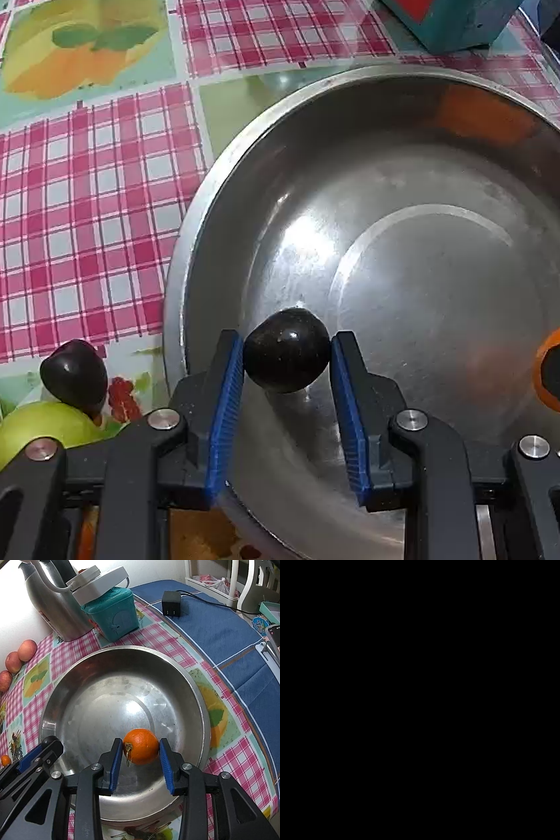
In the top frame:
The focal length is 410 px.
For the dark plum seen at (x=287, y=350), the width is 26 mm.
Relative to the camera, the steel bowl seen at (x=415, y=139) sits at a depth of 192 mm.
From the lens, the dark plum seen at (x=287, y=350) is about 109 mm away.
